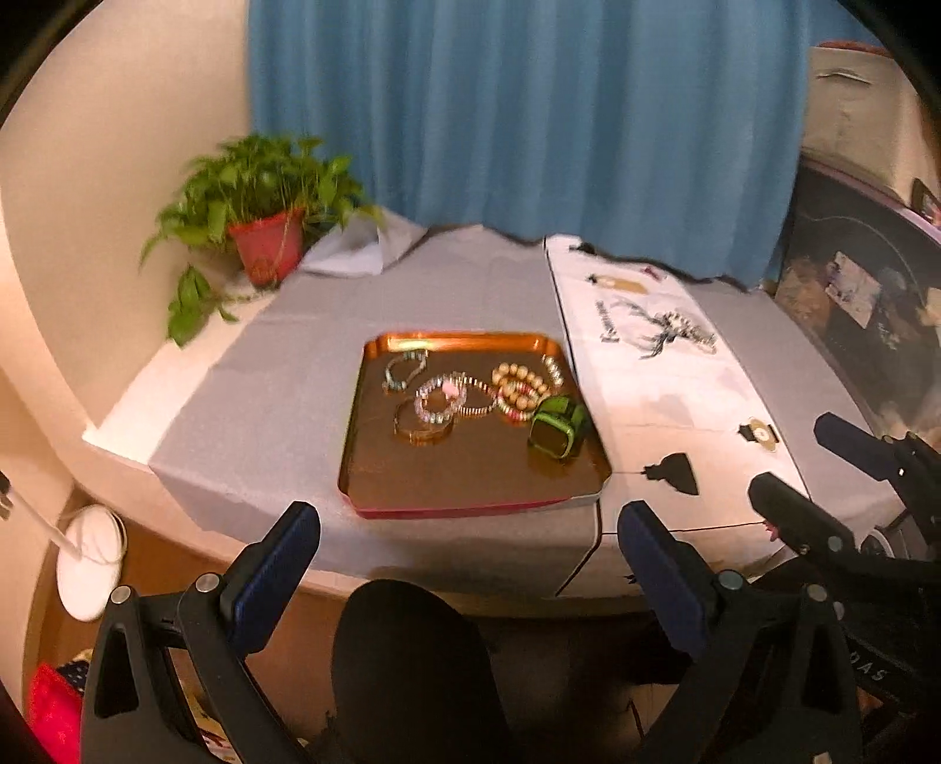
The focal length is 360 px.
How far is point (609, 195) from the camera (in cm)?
63.8
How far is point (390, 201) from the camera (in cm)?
68.8
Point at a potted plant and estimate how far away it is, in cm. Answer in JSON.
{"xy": [263, 197], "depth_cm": 48.2}
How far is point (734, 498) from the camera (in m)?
0.306
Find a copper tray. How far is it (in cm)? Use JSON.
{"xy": [481, 471], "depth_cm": 33.6}
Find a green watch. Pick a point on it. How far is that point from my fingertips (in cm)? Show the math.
Where the fingertips would meet: at (467, 493), depth ≈ 13.1 cm
Green watch: at (560, 420), depth ≈ 32.6 cm
Ahead = object depth - fingertip depth = 32.6 - 13.1 = 19.5 cm
Right of the fingertips ≈ 8.5 cm
Down from the fingertips ≈ -1.5 cm
Straight-line distance = √(ahead² + right² + down²) = √(19.5² + 8.5² + (-1.5)²) = 21.3 cm
